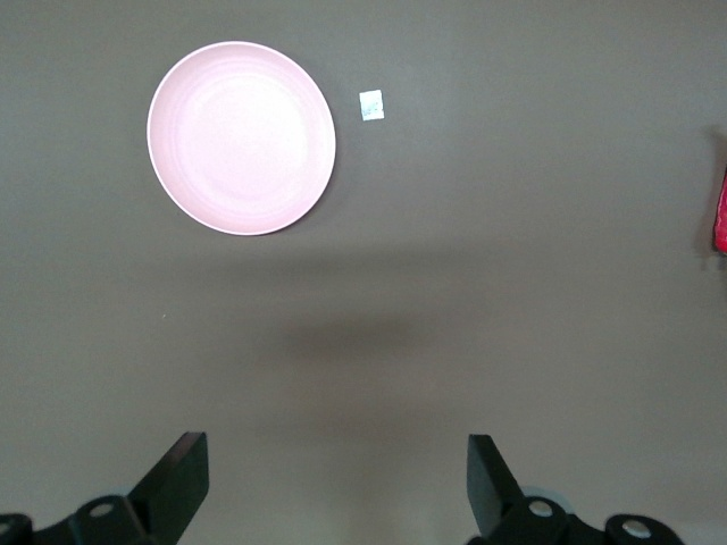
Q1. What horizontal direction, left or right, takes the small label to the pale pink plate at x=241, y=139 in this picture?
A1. left

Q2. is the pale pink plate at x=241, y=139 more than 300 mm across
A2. nope

